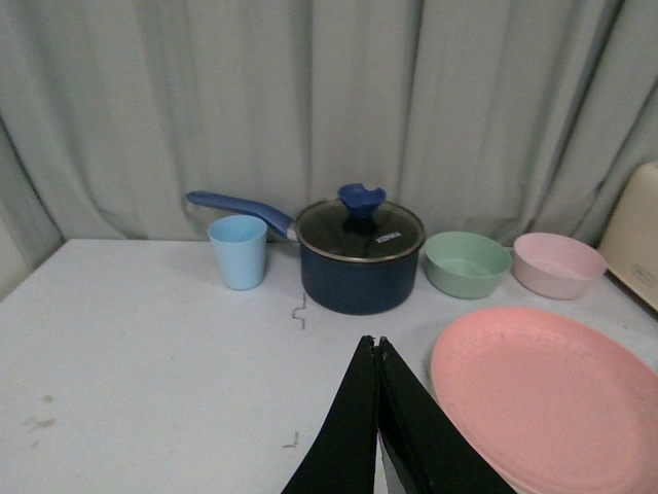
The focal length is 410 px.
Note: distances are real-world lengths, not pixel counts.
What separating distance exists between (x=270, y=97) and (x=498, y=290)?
1.316 ft

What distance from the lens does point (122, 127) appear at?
0.527 meters

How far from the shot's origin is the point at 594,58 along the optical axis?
50.0cm

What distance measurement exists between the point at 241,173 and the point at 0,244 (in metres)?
0.332

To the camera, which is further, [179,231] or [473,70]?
[179,231]

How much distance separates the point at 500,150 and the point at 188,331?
1.560 ft

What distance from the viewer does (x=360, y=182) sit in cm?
58.7

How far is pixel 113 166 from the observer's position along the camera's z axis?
57.4cm

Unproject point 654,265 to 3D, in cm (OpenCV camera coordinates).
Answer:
(42.0, 1.6, 52.5)

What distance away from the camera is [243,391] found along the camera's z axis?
0.420 metres

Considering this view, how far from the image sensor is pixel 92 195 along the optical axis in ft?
1.982

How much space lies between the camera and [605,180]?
23.07 inches

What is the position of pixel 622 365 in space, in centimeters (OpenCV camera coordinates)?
(30.1, 11.6, 41.7)

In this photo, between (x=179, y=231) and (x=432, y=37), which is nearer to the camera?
(x=432, y=37)

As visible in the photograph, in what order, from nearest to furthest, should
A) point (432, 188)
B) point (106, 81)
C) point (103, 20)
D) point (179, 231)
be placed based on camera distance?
point (103, 20) → point (106, 81) → point (432, 188) → point (179, 231)

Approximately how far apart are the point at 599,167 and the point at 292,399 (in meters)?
0.517

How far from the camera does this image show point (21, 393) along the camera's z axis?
0.416 m
